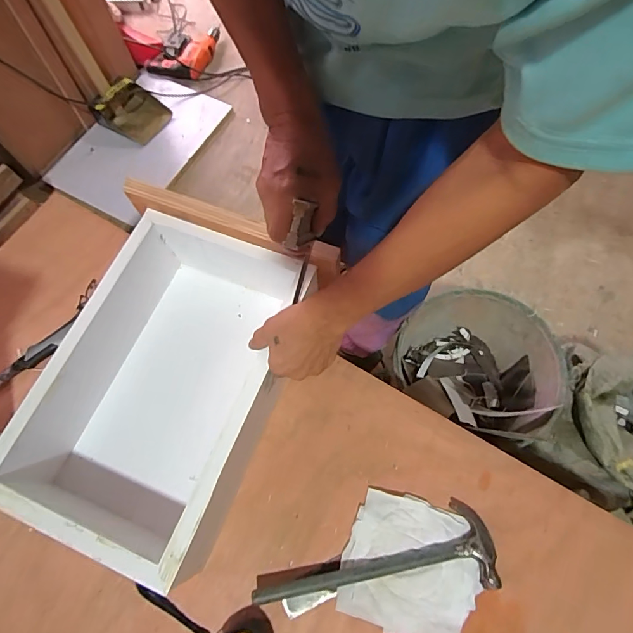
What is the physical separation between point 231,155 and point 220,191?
0.170 m

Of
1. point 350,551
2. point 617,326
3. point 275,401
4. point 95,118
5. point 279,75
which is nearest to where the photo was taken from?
point 279,75

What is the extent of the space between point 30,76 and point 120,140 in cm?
28.1

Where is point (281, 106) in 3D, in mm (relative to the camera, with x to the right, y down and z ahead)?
(-33, -196, 399)

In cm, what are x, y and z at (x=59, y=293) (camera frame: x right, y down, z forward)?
(-45.0, -4.1, 74.3)

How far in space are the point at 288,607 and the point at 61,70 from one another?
4.921 ft

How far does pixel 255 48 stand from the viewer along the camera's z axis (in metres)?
0.373

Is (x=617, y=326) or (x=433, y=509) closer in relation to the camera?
(x=433, y=509)

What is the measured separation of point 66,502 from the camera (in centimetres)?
57.7

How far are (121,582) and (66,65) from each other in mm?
1392

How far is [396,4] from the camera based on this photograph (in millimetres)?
232

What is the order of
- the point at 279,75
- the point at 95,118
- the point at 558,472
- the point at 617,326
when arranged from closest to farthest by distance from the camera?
the point at 279,75
the point at 558,472
the point at 617,326
the point at 95,118

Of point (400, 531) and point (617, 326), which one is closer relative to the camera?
point (400, 531)

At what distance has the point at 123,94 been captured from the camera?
1.441 metres

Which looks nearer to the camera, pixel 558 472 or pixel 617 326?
pixel 558 472

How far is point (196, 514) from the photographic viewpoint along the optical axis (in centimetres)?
45.7

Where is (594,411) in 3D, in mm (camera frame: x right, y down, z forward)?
(519, 178, 791)

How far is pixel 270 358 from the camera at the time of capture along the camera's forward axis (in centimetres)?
49.9

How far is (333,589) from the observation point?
53.4cm

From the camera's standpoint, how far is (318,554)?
558 mm

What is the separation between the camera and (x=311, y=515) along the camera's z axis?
579 millimetres

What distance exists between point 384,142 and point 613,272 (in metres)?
1.091
